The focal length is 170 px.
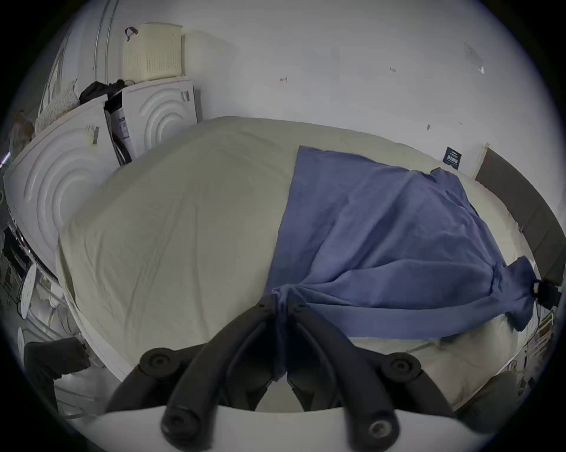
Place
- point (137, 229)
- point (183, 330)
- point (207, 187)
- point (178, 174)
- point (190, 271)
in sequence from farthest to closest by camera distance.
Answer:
point (178, 174) → point (207, 187) → point (137, 229) → point (190, 271) → point (183, 330)

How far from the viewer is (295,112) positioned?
2.918 feet

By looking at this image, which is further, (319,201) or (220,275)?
(319,201)

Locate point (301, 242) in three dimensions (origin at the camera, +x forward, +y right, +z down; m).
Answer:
(0.212, 0.023, 0.020)

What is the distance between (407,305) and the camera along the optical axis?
14.1cm

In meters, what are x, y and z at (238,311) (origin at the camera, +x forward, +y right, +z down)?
(0.150, -0.045, 0.086)

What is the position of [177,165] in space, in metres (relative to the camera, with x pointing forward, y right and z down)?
(0.375, -0.285, -0.166)

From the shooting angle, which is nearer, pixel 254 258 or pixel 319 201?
pixel 254 258

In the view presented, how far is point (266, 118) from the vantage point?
37.36 inches

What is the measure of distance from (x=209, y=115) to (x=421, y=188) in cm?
132.9

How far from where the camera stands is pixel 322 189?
0.947ft

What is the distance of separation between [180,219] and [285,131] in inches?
21.60

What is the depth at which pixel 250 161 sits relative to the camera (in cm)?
37.4

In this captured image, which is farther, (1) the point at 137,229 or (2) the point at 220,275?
(1) the point at 137,229

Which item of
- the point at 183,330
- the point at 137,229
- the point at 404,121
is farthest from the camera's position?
the point at 404,121

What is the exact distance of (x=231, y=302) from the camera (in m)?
0.157

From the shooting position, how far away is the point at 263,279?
17.7cm

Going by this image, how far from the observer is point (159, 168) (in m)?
0.370

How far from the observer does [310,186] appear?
297 millimetres

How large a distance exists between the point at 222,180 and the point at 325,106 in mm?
898

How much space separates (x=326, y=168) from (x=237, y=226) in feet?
0.763

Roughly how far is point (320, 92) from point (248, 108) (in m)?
0.475

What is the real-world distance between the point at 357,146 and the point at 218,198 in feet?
1.755
